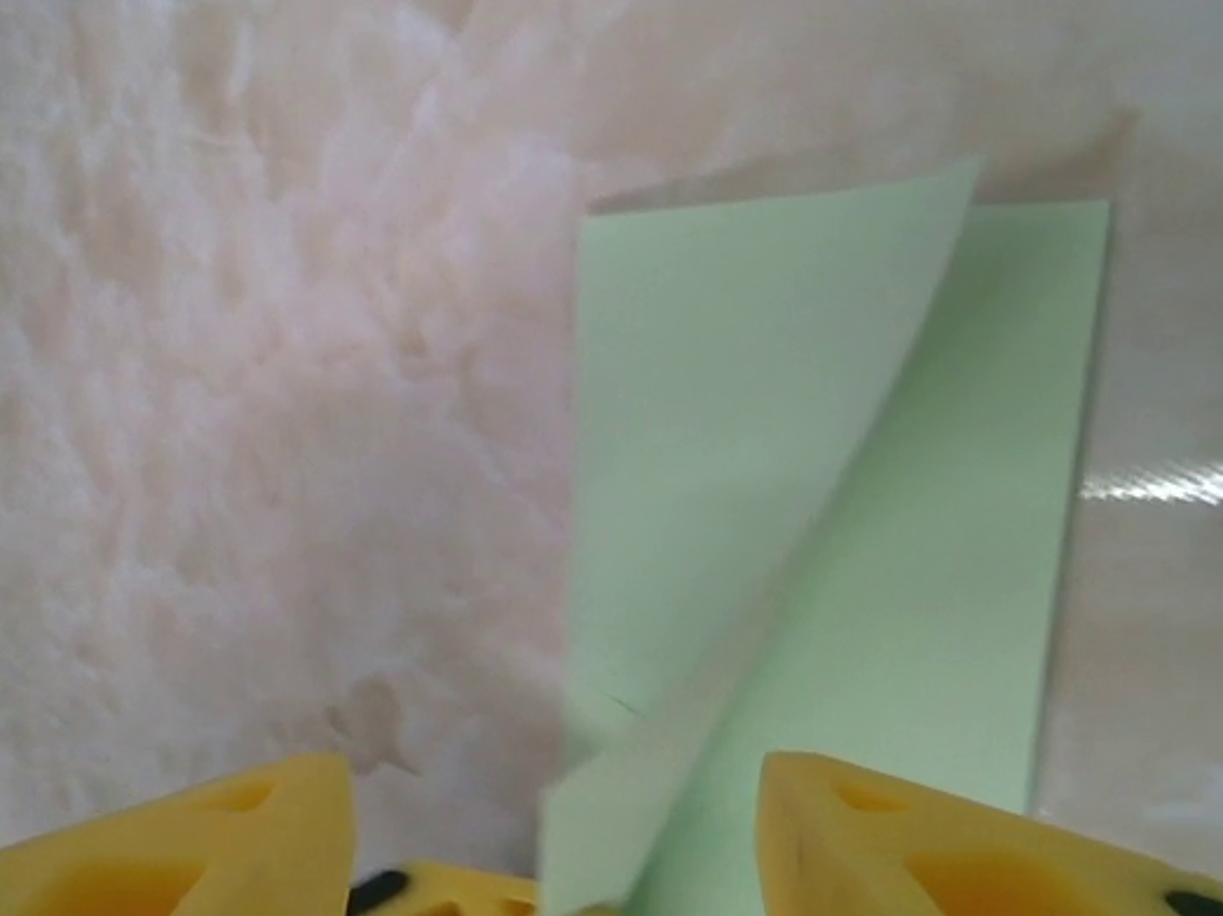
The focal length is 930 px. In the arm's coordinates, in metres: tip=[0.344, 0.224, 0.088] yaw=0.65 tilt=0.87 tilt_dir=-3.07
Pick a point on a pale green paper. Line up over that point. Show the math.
Pale green paper: at (903, 666)
Where the gripper would land: (887, 659)
Error right in the image ≈ 0.003 m
Error up in the image ≈ -0.001 m
Image right, in the arm's axes = (cos(yaw), sin(yaw)) = (cos(0.65), sin(0.65)) = (0.796, 0.605)
Image up, in the arm's axes = (-sin(yaw), cos(yaw)) = (-0.605, 0.796)
Move = error right × image right + error up × image up = 0.003 × (0.796, 0.605) + (-0.001) × (-0.605, 0.796) = (0.003, 0.001) m
New position = tip + move = (0.344, 0.224) + (0.003, 0.001) = (0.347, 0.225) m
Length of the move = √(0.003² + 0.001²) = 0.003 m
Lined up already (within 0.02 m)? 0.003 < 0.02, so yes
